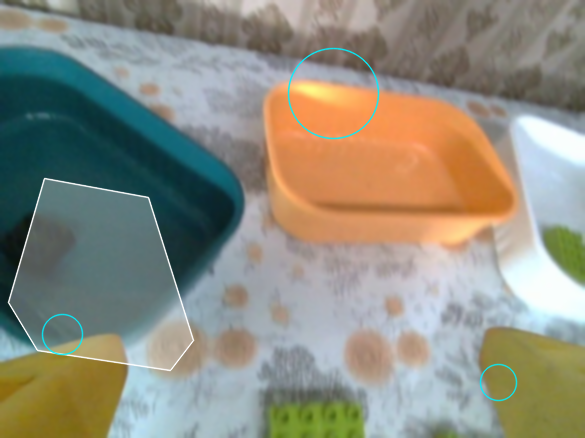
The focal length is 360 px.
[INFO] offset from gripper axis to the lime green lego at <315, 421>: right 11 millimeters / down 146 millimeters
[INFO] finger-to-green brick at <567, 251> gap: 406 millimeters
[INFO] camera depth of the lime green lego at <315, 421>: 229 millimeters
